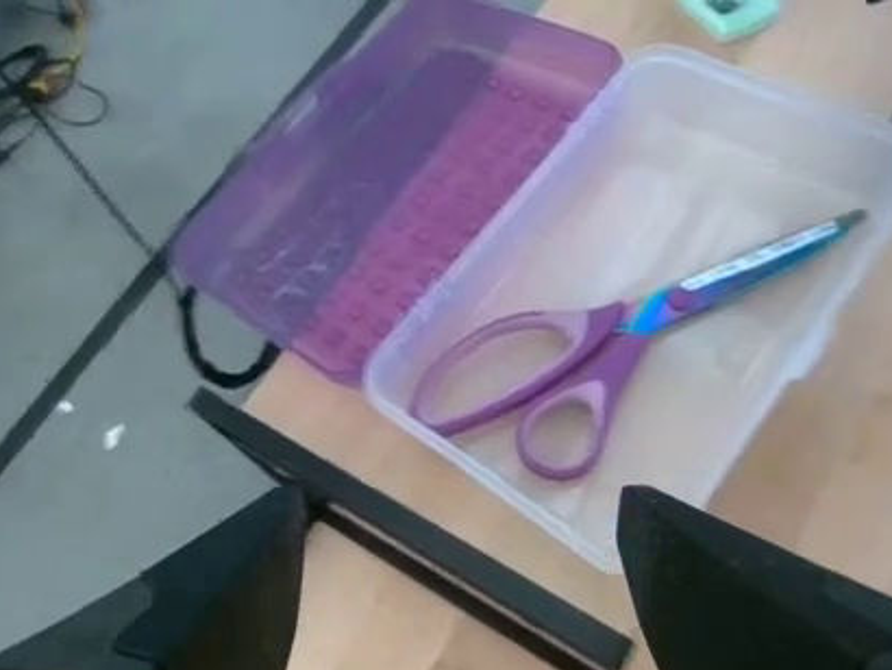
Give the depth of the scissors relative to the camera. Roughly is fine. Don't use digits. Twelve inches
